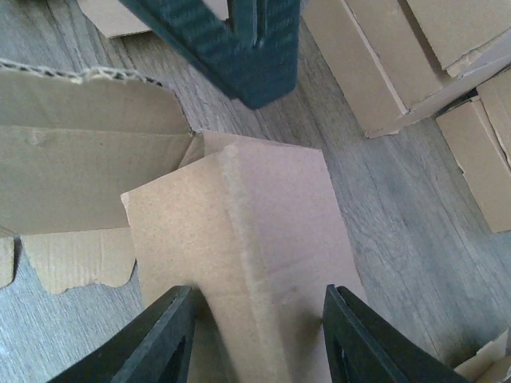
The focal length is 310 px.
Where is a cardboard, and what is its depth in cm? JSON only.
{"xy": [243, 225], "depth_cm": 8.4}
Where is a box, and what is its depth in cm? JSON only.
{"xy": [476, 127], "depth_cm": 40.7}
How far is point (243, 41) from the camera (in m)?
0.074
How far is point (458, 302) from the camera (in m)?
0.374
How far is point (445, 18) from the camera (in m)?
0.253
